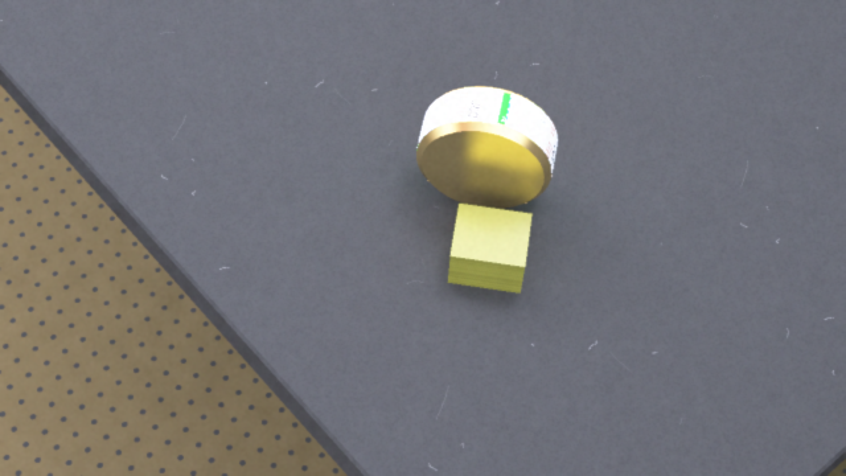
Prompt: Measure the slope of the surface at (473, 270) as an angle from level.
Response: 90 degrees

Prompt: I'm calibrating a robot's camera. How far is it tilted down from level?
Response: 56 degrees

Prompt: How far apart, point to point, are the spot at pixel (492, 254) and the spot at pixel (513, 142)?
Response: 69 mm

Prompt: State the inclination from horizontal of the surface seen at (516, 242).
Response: 0 degrees

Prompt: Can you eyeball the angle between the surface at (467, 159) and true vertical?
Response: 0 degrees

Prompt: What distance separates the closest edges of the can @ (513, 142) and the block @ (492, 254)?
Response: 16 mm

